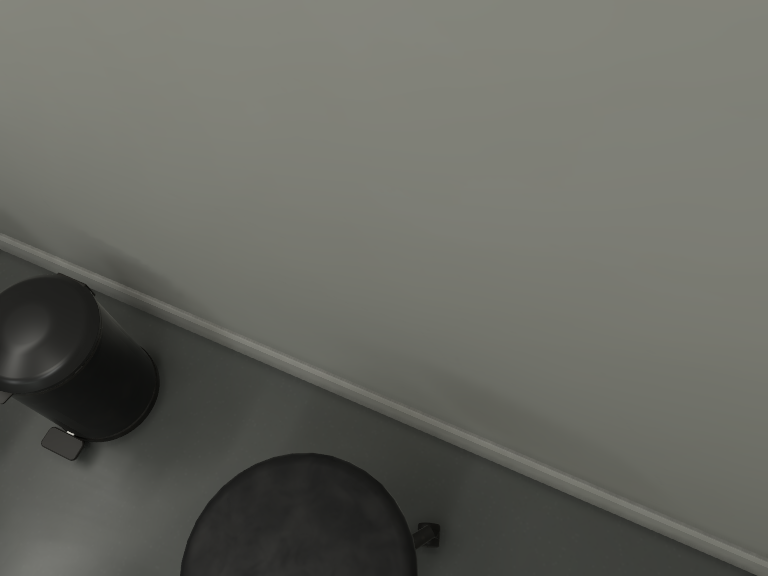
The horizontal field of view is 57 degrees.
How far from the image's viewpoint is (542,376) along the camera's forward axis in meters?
1.078

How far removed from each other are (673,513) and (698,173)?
1.001 meters

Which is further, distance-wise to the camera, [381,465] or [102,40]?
[381,465]

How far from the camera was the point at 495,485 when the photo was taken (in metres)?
1.540

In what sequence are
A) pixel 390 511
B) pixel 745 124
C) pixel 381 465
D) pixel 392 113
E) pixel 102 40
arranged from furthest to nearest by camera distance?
pixel 381 465 > pixel 390 511 > pixel 102 40 > pixel 392 113 > pixel 745 124

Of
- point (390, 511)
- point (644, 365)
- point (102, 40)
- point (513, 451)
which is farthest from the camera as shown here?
point (513, 451)

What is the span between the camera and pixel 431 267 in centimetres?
92.9

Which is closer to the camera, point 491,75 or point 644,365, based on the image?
point 491,75

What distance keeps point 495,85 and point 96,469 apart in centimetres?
137.6

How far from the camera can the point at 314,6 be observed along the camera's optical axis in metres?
0.608

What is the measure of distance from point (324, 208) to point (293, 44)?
0.283 m

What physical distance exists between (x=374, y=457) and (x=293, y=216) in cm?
77.6

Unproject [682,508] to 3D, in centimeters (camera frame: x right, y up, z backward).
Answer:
(55.9, -41.3, -132.4)

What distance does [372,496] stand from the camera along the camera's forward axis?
39.17 inches

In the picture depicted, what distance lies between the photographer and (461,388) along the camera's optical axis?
4.212 ft

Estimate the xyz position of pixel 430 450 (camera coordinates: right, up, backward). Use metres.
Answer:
(0.104, -0.363, -1.581)

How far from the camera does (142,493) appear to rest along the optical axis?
1.568m

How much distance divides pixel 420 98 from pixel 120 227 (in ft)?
2.859

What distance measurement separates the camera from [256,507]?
99.5 cm

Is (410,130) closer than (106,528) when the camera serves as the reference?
Yes

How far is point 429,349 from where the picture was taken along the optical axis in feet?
3.891

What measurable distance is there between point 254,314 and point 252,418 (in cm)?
31.5

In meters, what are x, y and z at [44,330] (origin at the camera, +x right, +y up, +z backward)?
(-0.637, -0.080, -1.328)
